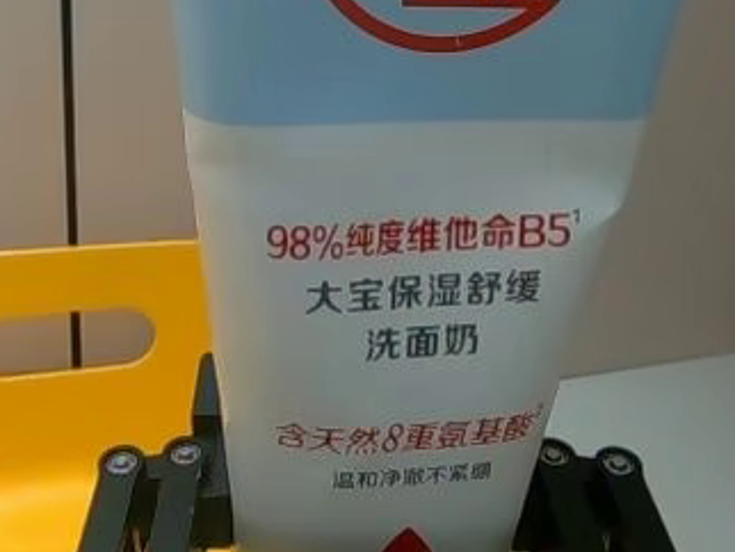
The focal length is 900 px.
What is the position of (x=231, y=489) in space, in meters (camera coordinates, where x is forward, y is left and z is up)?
(0.141, 0.021, -0.033)

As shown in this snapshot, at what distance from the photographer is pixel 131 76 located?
35.8 centimetres

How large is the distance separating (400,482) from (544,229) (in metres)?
0.044

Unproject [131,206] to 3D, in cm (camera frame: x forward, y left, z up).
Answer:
(38.6, 10.3, 3.1)

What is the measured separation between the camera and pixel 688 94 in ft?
1.538

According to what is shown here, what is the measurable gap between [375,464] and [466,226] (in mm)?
39

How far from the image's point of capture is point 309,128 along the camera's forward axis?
0.323ft

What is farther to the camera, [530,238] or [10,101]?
[10,101]

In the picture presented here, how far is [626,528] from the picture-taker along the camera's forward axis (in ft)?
0.475

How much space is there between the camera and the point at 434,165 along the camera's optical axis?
104 millimetres

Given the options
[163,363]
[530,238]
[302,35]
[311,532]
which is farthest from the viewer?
[163,363]

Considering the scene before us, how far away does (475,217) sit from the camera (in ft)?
0.357

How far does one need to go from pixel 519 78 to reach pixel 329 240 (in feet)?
0.094

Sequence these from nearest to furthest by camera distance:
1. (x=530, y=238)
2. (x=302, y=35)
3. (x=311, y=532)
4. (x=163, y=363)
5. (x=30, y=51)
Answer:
(x=302, y=35)
(x=530, y=238)
(x=311, y=532)
(x=30, y=51)
(x=163, y=363)

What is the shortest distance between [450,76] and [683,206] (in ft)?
1.450

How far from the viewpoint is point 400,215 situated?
10.6 cm

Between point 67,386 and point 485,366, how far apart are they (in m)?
0.310

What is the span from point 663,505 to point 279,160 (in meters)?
0.413

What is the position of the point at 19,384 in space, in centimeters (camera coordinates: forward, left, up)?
(38.2, 15.0, -4.7)

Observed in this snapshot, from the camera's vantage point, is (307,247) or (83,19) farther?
(83,19)

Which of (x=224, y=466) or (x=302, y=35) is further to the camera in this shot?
(x=224, y=466)

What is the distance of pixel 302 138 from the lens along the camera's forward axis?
0.099 m

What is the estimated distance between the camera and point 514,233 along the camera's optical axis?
111mm
